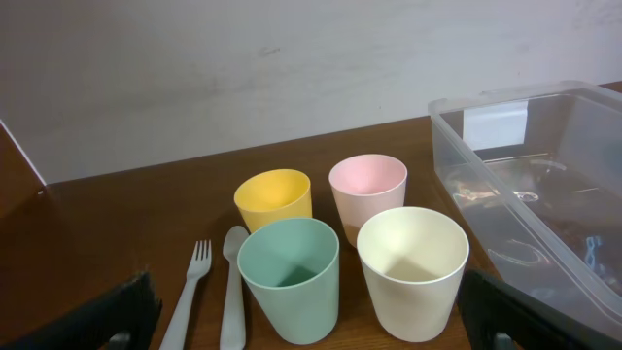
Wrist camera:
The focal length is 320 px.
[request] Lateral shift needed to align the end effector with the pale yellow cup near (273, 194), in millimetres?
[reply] Left 43 millimetres
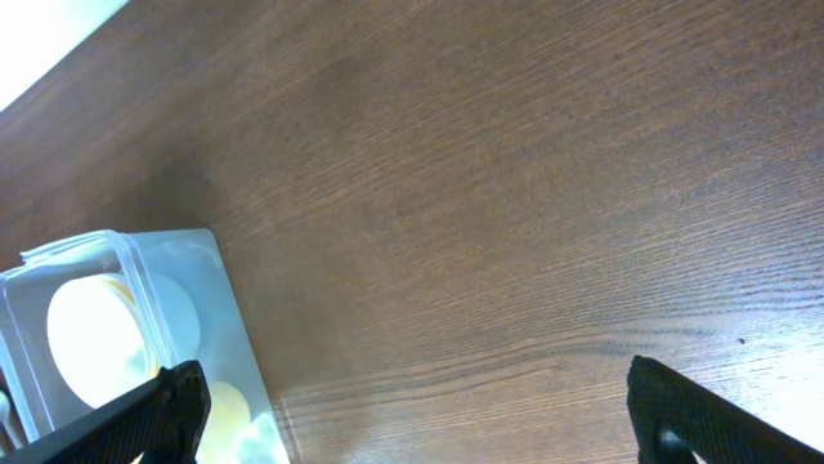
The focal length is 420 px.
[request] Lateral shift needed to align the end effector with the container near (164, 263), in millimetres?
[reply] Left 193 millimetres
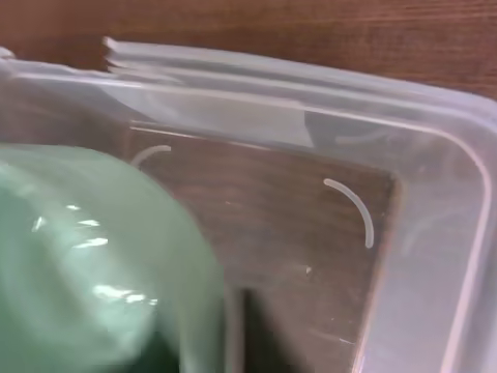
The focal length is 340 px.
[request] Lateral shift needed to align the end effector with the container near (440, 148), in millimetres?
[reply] Right 105 millimetres
